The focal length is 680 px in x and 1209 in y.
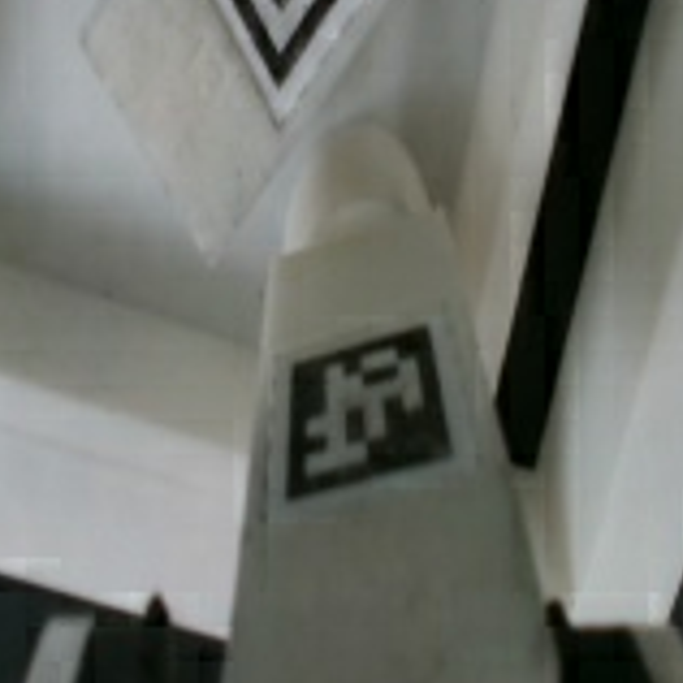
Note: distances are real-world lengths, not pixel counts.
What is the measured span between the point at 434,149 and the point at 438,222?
0.036m

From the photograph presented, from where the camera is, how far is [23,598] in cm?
17.9

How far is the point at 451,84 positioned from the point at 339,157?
2.7 cm

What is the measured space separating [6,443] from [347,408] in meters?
0.082

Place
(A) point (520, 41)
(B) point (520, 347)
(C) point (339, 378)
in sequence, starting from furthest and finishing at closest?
(B) point (520, 347), (A) point (520, 41), (C) point (339, 378)

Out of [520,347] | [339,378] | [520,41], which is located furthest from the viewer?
[520,347]

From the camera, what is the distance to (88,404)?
0.136 metres

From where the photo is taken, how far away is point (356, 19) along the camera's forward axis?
0.107 m

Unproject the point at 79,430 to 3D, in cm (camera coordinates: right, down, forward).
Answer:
(-5.2, 1.0, 13.5)

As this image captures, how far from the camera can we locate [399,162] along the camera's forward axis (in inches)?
5.38

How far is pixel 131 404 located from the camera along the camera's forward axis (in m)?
0.139

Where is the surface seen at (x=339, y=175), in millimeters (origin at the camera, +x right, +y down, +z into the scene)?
(0, -18, 131)

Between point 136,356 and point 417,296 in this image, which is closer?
point 417,296

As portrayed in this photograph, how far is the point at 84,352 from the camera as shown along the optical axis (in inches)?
5.60

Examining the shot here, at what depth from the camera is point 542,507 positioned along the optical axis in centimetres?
16.5

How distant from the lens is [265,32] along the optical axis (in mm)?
106

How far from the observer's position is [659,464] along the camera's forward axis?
139 mm

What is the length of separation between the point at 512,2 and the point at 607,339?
4.5cm

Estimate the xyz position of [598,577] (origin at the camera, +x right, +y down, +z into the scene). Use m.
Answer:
(0.053, 0.027, 0.146)

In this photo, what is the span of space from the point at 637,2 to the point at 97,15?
10.8 cm

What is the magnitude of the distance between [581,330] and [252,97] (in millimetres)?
87

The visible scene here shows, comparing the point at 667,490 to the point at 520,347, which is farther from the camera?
the point at 520,347

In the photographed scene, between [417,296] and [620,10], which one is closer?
[417,296]
